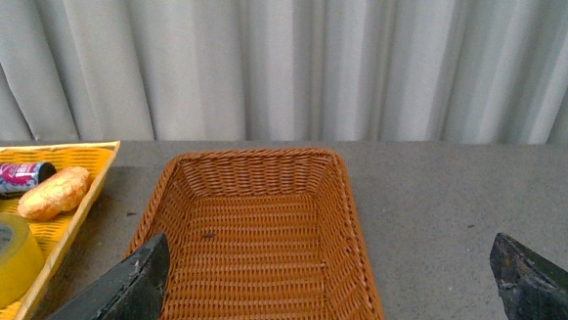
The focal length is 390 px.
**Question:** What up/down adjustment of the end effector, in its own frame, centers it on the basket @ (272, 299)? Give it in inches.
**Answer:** Seen from the wrist camera, the basket @ (272, 299) sits off the gripper axis vertically, at 10.3 inches down.

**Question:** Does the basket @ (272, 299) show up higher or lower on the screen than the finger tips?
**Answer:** The basket @ (272, 299) is lower in the frame.

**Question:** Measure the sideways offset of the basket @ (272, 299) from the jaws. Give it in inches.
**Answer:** The horizontal offset in the image from the tool tip to the basket @ (272, 299) is 1.1 inches to the left.

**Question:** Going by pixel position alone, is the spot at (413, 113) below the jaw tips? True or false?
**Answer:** False.

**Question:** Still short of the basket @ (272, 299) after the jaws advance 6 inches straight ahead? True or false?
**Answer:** true

